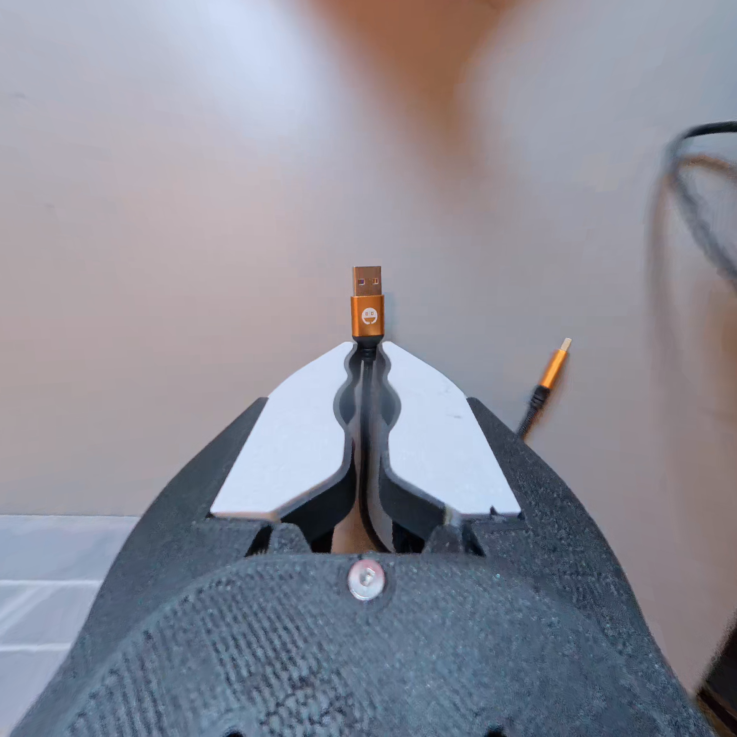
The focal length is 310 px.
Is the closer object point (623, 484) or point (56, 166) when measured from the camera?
point (56, 166)

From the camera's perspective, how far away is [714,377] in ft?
0.58

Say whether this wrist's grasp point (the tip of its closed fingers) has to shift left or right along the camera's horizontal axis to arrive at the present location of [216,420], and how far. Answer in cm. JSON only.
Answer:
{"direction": "left", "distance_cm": 7.9}

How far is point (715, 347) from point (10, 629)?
1.074 feet

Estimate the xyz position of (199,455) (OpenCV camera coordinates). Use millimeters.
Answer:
(-42, 21, 76)

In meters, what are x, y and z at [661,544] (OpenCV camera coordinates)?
(0.177, 0.106, 0.187)

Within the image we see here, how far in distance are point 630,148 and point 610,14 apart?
0.200ft

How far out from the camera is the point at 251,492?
0.07 meters

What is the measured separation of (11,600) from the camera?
10.6 centimetres

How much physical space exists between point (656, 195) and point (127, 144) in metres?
0.26

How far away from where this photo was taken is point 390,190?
0.502 feet

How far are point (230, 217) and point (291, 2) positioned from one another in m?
0.10

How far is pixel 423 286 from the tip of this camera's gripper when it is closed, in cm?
4.7

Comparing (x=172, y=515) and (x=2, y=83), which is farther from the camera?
(x=2, y=83)

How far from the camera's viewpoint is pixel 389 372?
0.11 meters

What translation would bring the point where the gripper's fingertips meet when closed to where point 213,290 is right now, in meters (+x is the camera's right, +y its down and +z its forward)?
(-0.077, -0.030, 0.010)

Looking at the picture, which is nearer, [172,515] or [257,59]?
[172,515]

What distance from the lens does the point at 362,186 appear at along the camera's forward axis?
0.15 metres

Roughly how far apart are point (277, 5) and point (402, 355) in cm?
17.0

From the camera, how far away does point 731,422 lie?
0.18 metres

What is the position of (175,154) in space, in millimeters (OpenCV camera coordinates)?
(-91, -101, 145)

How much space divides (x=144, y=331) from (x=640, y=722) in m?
0.20

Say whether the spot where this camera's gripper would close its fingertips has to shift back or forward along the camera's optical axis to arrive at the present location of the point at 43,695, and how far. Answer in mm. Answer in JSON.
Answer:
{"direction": "back", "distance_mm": 103}

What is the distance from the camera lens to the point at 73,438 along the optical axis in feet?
0.52

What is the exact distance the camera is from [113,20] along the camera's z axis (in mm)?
137
